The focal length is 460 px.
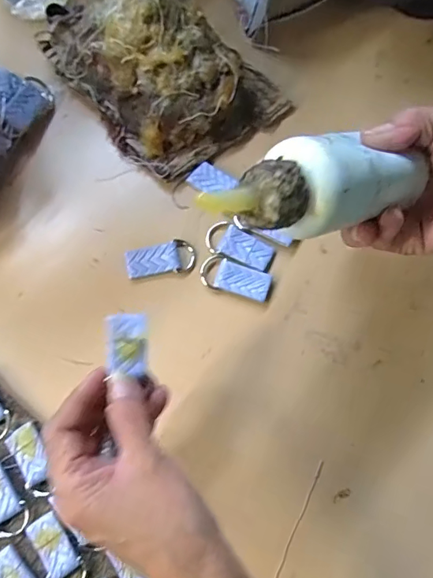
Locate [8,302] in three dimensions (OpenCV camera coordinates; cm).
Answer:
(-14.8, 1.0, 31.8)

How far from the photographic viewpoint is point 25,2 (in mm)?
372

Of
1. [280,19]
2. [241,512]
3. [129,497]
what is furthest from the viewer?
[280,19]

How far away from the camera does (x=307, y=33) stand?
381 mm

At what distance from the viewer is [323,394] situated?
1.027 feet

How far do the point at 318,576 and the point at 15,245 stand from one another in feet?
0.99

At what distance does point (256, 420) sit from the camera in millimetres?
311

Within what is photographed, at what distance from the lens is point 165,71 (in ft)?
1.04

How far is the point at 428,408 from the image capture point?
1.012 feet

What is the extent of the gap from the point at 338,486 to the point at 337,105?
0.927ft

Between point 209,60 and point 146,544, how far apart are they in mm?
296

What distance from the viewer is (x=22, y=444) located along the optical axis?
0.28m

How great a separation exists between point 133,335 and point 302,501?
16.1 centimetres

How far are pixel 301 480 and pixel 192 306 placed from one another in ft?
0.45

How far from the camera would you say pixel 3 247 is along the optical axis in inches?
12.94

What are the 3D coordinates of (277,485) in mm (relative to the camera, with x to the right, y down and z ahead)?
(40, 130, 298)

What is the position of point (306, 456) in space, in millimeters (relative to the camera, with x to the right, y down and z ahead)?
(59, 113, 303)

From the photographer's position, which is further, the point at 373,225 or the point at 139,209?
the point at 139,209

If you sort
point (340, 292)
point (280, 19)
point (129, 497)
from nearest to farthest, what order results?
point (129, 497), point (340, 292), point (280, 19)

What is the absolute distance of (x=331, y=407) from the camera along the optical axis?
0.31m

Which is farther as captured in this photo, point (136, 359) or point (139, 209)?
point (139, 209)

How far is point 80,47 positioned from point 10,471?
0.976 feet

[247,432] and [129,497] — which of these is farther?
[247,432]
